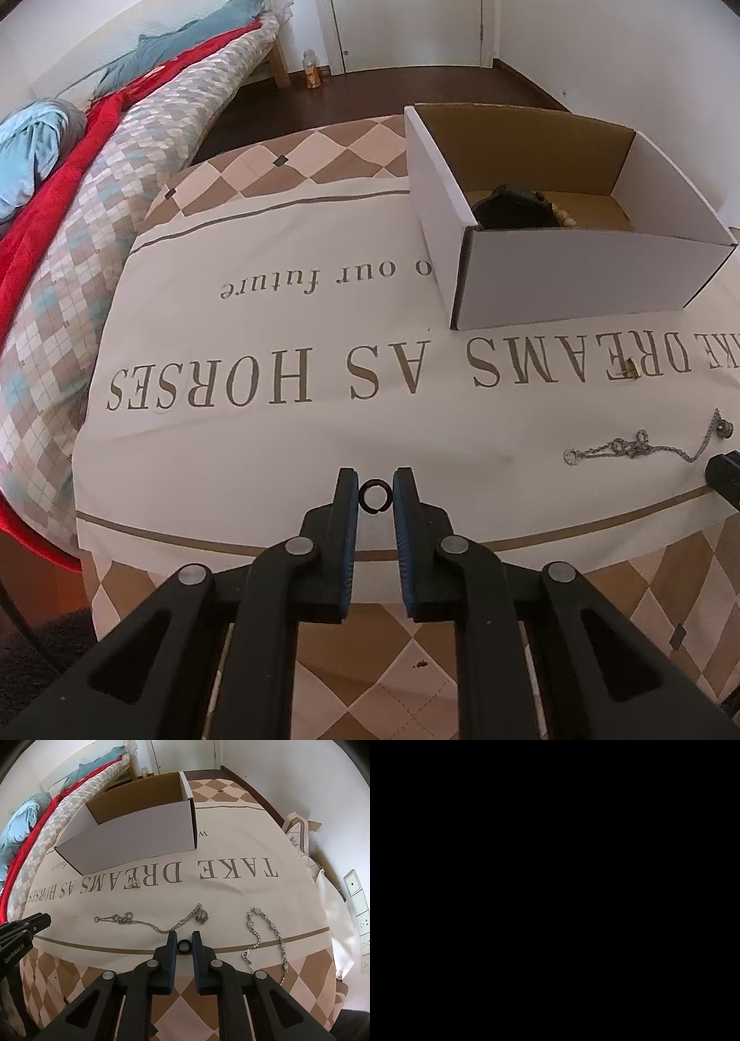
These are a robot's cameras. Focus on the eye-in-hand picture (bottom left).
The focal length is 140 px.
point <225, 778> compared to the round charm seen at <202, 916>, nearer	The round charm seen at <202, 916>.
spatial distance point <230, 934> to the round charm seen at <202, 916>	3.2 centimetres.
deeper of point <260, 969> and point <157, 850>	Point <157, 850>.
dist point <222, 982> to point <260, 969>	7.1 centimetres.
